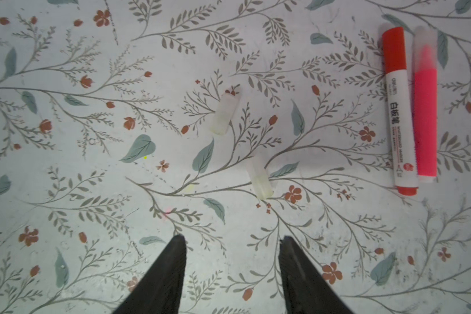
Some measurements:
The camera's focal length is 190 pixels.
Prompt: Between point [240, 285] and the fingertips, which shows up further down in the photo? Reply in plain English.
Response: In the photo, point [240, 285] appears further down.

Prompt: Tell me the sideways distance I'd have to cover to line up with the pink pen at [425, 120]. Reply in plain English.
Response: The side offset from the fingertips to the pink pen at [425, 120] works out to 0.174 metres right.

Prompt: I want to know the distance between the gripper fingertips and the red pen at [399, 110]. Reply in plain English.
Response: The separation between the fingertips and the red pen at [399, 110] measures 0.186 metres.

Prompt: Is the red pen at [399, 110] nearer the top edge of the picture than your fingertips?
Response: Yes.

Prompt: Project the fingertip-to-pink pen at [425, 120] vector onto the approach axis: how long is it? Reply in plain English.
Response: The along-axis distance from the fingertips to the pink pen at [425, 120] works out to 0.096 metres.

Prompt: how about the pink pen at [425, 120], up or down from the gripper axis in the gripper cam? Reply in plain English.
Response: In this camera frame, the fingers aim at the pink pen at [425, 120] once they move up.

